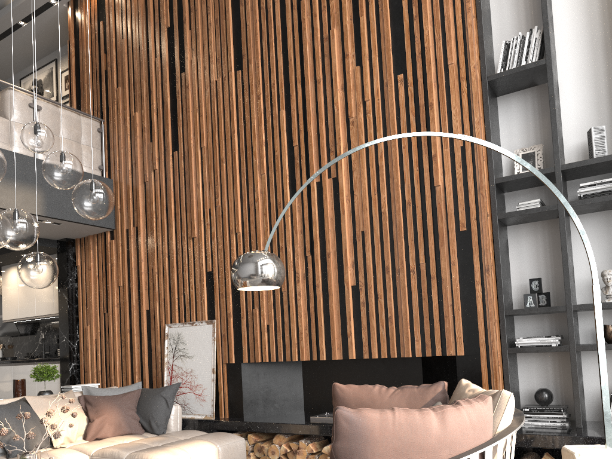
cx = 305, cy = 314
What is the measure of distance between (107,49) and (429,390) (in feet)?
19.1

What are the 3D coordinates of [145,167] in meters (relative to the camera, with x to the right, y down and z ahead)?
(-1.83, -1.67, 5.95)

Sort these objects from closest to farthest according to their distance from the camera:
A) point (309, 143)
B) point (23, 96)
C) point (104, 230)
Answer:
1. point (309, 143)
2. point (23, 96)
3. point (104, 230)

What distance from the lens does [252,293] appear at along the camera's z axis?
5121 millimetres

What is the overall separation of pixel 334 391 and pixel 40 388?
198 inches

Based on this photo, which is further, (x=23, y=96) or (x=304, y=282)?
(x=23, y=96)

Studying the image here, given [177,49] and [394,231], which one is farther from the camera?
[177,49]

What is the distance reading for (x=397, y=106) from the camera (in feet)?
14.2

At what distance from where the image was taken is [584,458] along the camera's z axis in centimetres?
268

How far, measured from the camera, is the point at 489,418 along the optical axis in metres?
2.28

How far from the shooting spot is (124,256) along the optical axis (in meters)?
6.12

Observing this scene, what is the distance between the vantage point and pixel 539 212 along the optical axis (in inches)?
153

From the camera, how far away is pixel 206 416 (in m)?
5.26

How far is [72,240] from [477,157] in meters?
5.03

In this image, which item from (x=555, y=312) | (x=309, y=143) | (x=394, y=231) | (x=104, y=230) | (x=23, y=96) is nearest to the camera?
(x=555, y=312)

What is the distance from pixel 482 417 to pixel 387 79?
126 inches

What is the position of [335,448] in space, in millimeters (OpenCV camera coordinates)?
(120, 543, 2121)

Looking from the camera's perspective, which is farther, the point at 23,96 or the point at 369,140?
the point at 23,96

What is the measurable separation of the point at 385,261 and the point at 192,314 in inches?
88.8

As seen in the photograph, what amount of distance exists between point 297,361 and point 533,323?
7.41 ft

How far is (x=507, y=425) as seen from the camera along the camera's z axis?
7.93 ft

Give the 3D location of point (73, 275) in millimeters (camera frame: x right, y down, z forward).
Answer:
(-2931, -490, 6604)

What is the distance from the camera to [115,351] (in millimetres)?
6175
